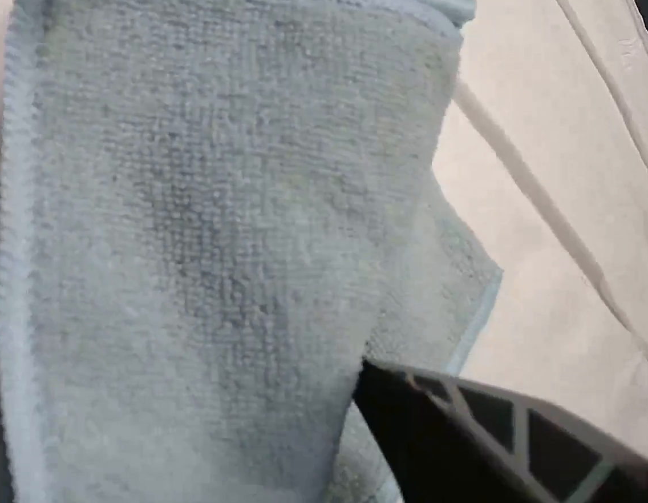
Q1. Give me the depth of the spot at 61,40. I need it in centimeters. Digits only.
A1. 7.5

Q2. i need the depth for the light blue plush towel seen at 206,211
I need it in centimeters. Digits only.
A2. 8.8

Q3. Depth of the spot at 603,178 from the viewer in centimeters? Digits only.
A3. 41.2

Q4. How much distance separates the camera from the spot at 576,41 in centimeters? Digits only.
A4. 45.7

